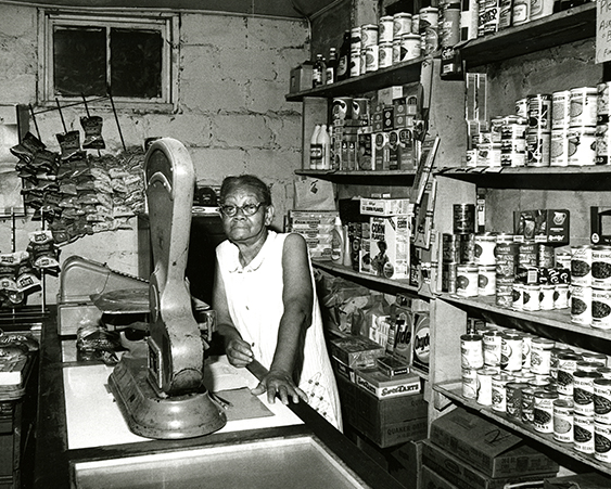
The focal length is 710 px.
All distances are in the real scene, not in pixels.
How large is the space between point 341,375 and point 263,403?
6.98ft

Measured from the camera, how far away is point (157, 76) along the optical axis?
16.8 feet

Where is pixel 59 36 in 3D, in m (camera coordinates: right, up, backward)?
(-1.71, 1.45, -4.94)

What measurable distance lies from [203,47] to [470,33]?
2546mm

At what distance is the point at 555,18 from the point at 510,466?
1769mm

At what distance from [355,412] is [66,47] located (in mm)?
3185

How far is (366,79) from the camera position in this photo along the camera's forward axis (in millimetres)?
4092

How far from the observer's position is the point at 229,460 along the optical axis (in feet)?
5.35

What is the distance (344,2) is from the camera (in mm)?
4842

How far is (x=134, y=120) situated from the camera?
5035mm

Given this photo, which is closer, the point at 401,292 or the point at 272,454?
the point at 272,454

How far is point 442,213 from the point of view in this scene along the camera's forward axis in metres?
3.37

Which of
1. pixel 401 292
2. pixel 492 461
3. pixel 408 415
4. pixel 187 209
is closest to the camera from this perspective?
pixel 187 209

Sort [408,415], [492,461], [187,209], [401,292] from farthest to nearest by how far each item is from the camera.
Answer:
[401,292] → [408,415] → [492,461] → [187,209]

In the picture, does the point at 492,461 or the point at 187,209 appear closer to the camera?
the point at 187,209

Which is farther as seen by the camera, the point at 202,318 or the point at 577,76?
the point at 577,76

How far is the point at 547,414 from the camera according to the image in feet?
8.75

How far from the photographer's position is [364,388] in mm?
3825

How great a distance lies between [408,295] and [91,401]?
247 cm

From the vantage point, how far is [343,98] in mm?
4596

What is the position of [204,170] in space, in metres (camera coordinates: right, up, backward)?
(-0.74, 0.54, -5.17)

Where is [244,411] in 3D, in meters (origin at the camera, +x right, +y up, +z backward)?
(-0.16, -0.45, -1.91)

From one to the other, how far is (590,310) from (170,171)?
1655 mm
